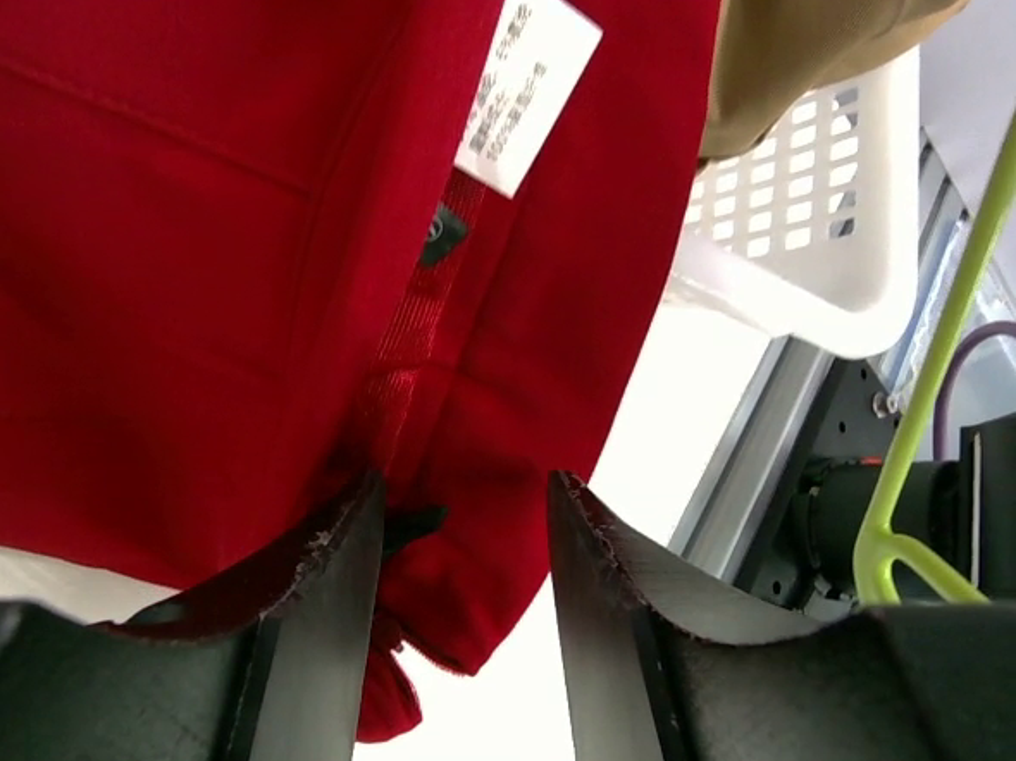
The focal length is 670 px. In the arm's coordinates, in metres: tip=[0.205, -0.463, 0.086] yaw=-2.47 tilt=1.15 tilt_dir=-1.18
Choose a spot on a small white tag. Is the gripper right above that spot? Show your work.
Small white tag: pixel (546, 40)
Where the gripper would land: (436, 478)
Gap right in the picture ~ -0.016 m, ignoring height (the point only appears right of the landing spot because of the viewpoint)
Gap up in the picture ~ 0.066 m
Picture right, in the arm's axes = (cos(yaw), sin(yaw)) = (cos(-2.47), sin(-2.47)) = (-0.783, -0.622)
Picture up, in the arm's axes = (-sin(yaw), cos(yaw)) = (0.622, -0.783)
Move = gap right * picture right + gap up * picture up = -0.016 * (-0.783, -0.622) + 0.066 * (0.622, -0.783) = (0.054, -0.042) m
New position = tip + move = (0.205, -0.463) + (0.054, -0.042) = (0.259, -0.505) m
Distance to move = sqrt(0.054**2 + (-0.042)**2) = 0.068 m
Lined up (within 0.02 m)? 0.068 >= 0.02, so no
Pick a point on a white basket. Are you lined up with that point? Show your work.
White basket: pixel (799, 228)
Where the gripper would land: (436, 478)
Gap right in the picture ~ 0.139 m
Gap up in the picture ~ 0.091 m
Picture right, in the arm's axes = (cos(yaw), sin(yaw)) = (cos(-2.47), sin(-2.47)) = (-0.783, -0.622)
Picture up, in the arm's axes = (-sin(yaw), cos(yaw)) = (0.622, -0.783)
Move = gap right * picture right + gap up * picture up = 0.139 * (-0.783, -0.622) + 0.091 * (0.622, -0.783) = (-0.052, -0.158) m
New position = tip + move = (0.205, -0.463) + (-0.052, -0.158) = (0.153, -0.621) m
Distance to move = sqrt((-0.052)**2 + (-0.158)**2) = 0.166 m
Lined up (within 0.02 m)? 0.166 >= 0.02, so no
